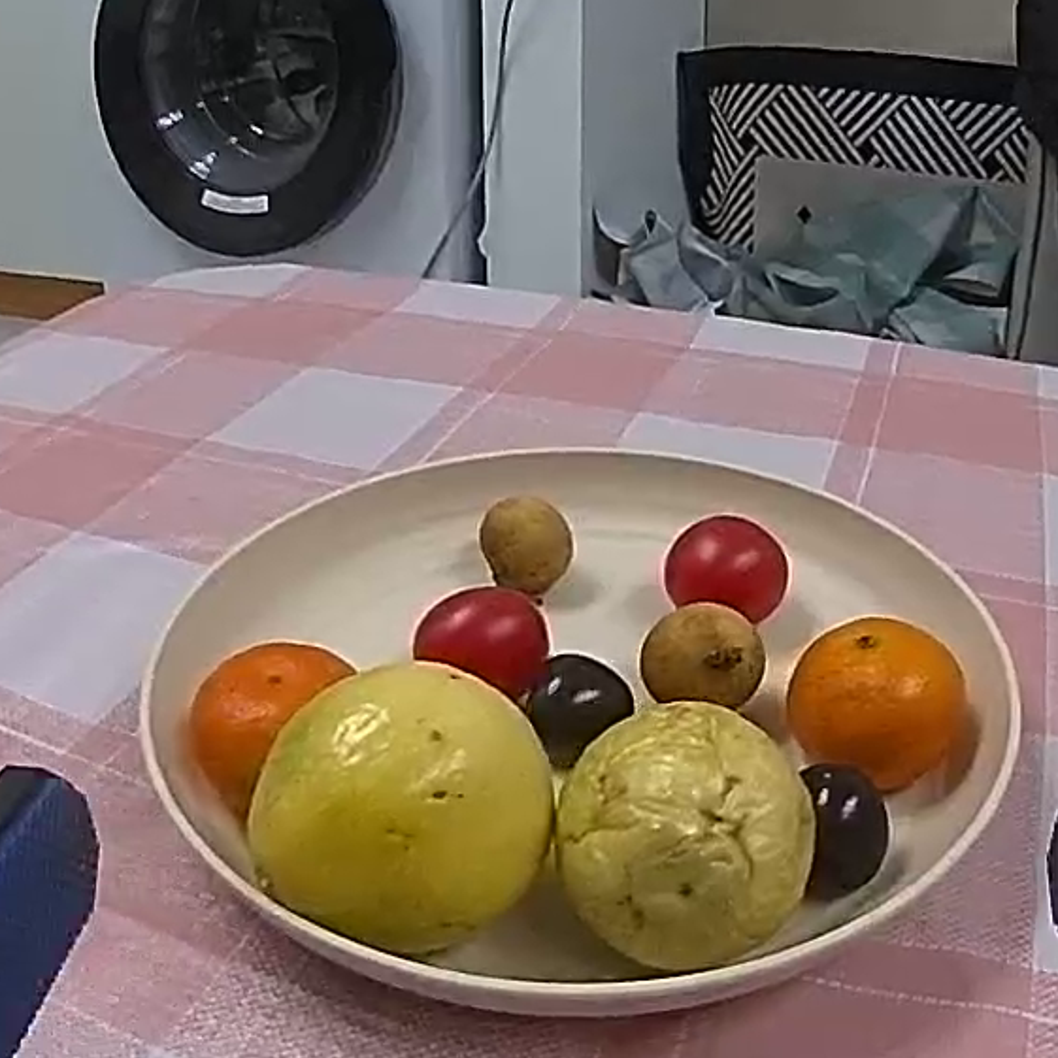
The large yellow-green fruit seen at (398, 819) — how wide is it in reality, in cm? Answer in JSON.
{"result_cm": 5.0}
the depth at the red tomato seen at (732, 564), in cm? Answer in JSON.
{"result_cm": 29.2}
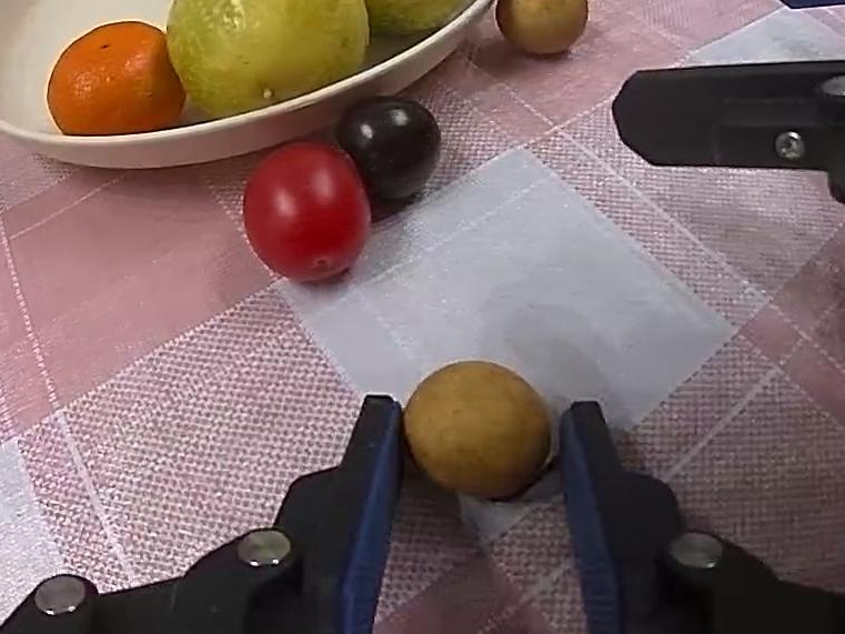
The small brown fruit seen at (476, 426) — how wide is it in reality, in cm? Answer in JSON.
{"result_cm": 2.4}
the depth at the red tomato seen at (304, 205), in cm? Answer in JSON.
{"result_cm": 13.8}
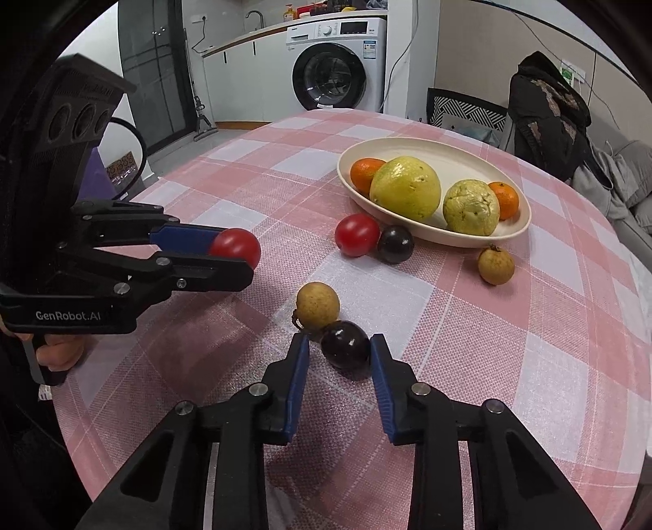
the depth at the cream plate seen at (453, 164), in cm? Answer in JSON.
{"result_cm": 26.4}
